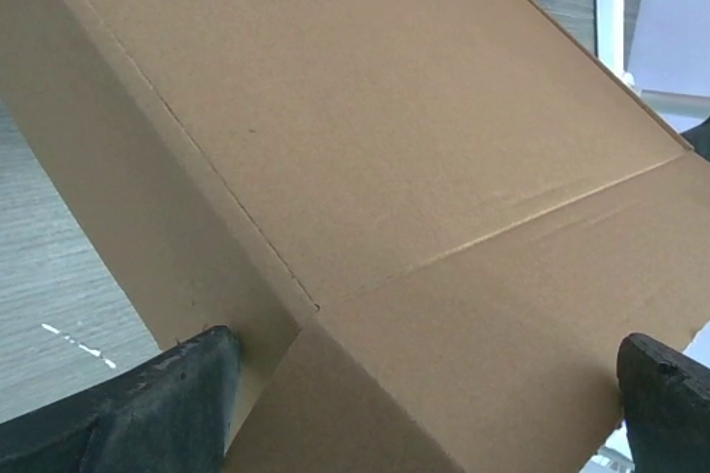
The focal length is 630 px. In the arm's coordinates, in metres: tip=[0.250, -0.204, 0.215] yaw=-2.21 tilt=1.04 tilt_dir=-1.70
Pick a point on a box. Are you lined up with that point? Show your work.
Box: at (331, 125)
Where the gripper would land if lowered straight down: (427, 331)
Error right in the image ~ 0.021 m (as if seen from straight overhead; perspective puts the point's pixel left of the landing spot)
Error up in the image ~ 0.039 m
Image right, in the arm's axes = (cos(yaw), sin(yaw)) = (cos(-2.21), sin(-2.21)) = (-0.597, -0.803)
Image up, in the arm's axes = (-sin(yaw), cos(yaw)) = (0.803, -0.597)
Move = error right * image right + error up * image up = 0.021 * (-0.597, -0.803) + 0.039 * (0.803, -0.597) = (0.019, -0.040) m
New position = tip + move = (0.250, -0.204) + (0.019, -0.040) = (0.269, -0.244) m
Distance to move = sqrt(0.019**2 + (-0.040)**2) = 0.044 m
Lined up (within 0.02 m)? 0.044 >= 0.02, so no
